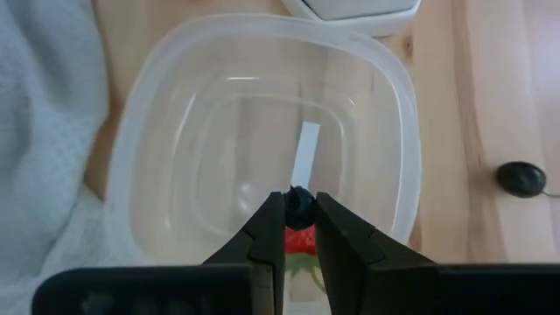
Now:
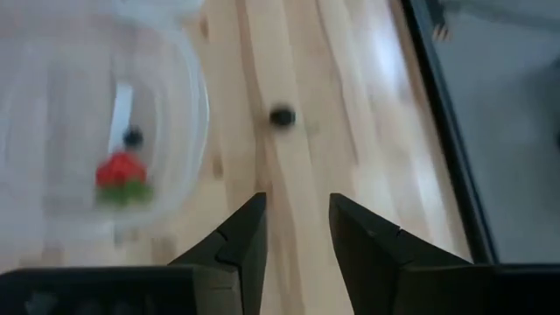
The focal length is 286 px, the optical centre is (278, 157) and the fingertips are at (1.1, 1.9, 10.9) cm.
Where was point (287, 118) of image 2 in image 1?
[527, 177]
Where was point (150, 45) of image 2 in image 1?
[342, 71]
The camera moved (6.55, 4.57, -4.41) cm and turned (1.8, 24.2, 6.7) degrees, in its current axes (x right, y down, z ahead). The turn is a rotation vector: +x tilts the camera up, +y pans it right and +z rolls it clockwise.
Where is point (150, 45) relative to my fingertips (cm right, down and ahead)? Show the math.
Match in image 1: (342, 71)
Lens distortion: small
Without the rotation = (342, 71) rotated by (-1.8, -24.2, -6.7) degrees = (210, 81)
Disparity in x = 210 - 150 = 60 px
Pixels from centre = 210 - 278 = -68 px
Depth = (focal length * move right - pixels from centre * move ahead) / disparity = (286 * 6.55 - (-68) * (-4.41)) / 60 = (1873.3 - 299.88) / 60 = 1573.42 / 60 = 26.2 cm
Right of the camera ≈ -11.8 cm
Down from the camera ≈ -10.4 cm
Offset = (right, down, depth) - fingertips = (-11.8, -10.4, 26.2) - (1.1, 1.9, 10.9) = (-12.9, -12.3, 15.3) cm
If I closed now, would that point be between the fingertips? no
